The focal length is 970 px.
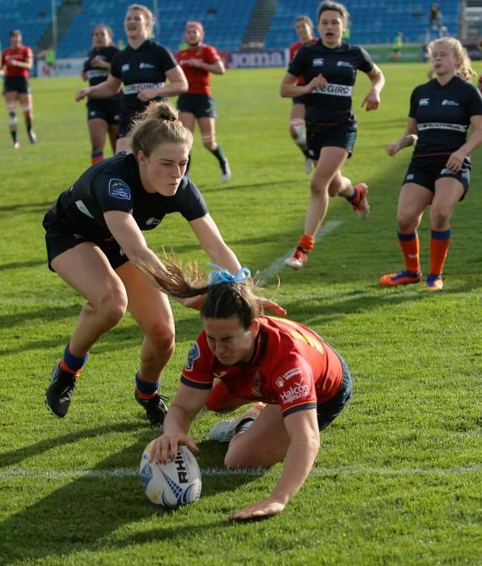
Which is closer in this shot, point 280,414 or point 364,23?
point 280,414

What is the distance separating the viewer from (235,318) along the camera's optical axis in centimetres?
370

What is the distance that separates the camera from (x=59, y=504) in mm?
4020

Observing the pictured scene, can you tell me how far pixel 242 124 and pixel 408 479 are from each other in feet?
61.6

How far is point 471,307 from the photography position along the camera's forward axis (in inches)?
279

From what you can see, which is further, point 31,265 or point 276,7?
point 276,7

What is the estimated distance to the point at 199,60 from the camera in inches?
528

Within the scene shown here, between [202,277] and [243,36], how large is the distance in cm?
5870

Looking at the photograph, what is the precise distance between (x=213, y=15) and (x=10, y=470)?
60.5 m

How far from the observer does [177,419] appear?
3.97m

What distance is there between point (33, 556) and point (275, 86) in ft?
112

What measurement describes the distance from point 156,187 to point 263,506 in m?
1.61

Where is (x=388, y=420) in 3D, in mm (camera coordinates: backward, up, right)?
(-4848, -692, 740)

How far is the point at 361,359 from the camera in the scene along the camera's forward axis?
19.5ft

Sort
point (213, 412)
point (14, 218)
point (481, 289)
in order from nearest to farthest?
point (213, 412) → point (481, 289) → point (14, 218)

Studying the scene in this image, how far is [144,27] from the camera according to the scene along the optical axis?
10.6m

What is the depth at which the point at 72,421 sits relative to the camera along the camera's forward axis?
5109 mm

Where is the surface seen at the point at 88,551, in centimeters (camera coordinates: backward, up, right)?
(-357, -99, -56)

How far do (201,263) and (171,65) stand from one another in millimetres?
2843

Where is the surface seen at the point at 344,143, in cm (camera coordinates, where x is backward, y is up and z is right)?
(-881, 127, 95)

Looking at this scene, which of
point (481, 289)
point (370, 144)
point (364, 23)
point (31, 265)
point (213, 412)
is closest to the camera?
point (213, 412)

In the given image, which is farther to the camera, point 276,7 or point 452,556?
point 276,7

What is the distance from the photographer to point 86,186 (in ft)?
15.5
